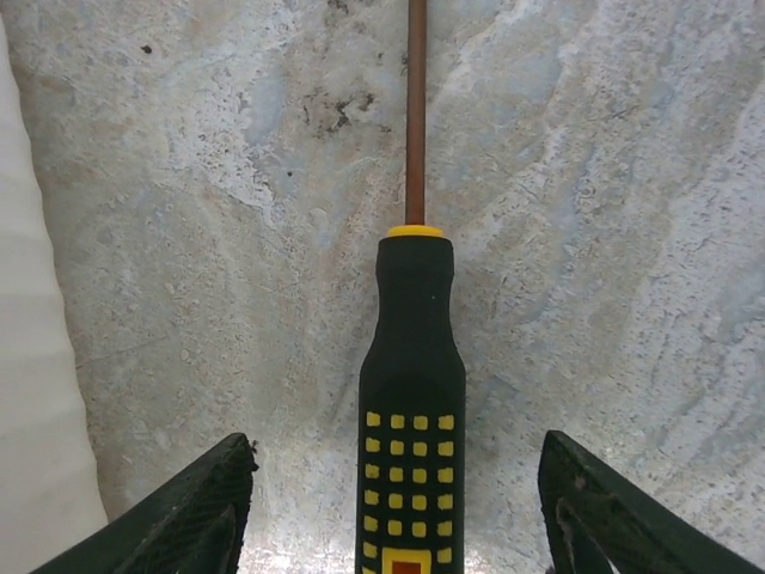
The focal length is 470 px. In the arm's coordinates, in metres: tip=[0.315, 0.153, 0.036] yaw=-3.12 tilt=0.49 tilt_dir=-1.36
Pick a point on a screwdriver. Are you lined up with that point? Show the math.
Screwdriver: pixel (410, 496)
Spot straight below the gripper: (398, 454)
Error right in the image ≈ 0.002 m
Error up in the image ≈ -0.008 m
Image right, in the arm's axes = (cos(yaw), sin(yaw)) = (cos(-3.12), sin(-3.12)) = (-1.000, -0.022)
Image up, in the arm's axes = (-sin(yaw), cos(yaw)) = (0.022, -1.000)
Move = error right × image right + error up × image up = 0.002 × (-1.000, -0.022) + (-0.008) × (0.022, -1.000) = (-0.002, 0.008) m
Goal = tip + move = (0.315, 0.153) + (-0.002, 0.008) = (0.313, 0.161) m
Length of the move = √((-0.002)² + 0.008²) = 0.008 m
Lined up (within 0.02 m)? 0.008 < 0.02, so yes
